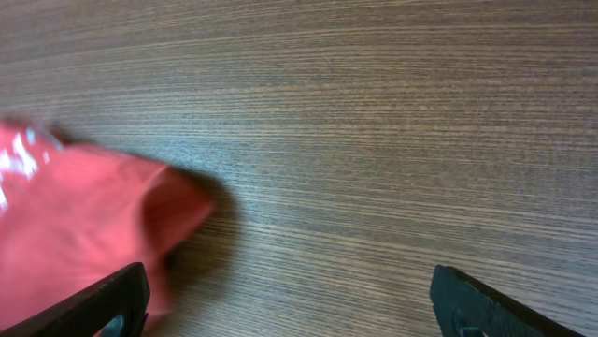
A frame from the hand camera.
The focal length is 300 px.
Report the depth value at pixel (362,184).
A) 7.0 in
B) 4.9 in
A
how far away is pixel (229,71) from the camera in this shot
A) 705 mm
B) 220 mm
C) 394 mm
B
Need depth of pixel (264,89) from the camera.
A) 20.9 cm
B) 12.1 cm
A
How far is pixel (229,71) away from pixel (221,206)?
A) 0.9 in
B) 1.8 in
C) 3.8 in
C
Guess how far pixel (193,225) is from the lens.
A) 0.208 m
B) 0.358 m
A
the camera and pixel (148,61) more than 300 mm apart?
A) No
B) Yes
A
